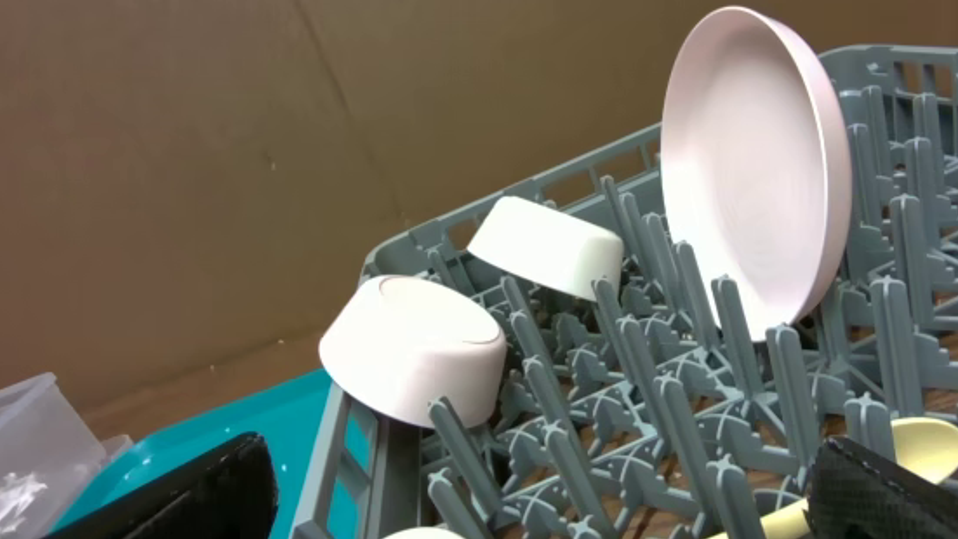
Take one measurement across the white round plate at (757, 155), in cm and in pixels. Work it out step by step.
Actual size: about 17.2 cm
Edges: (756, 13), (756, 339)
Size in the image = 339 - 13 = 326 px
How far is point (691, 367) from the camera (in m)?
0.335
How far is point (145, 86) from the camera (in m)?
0.546
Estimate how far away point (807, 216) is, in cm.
29.2
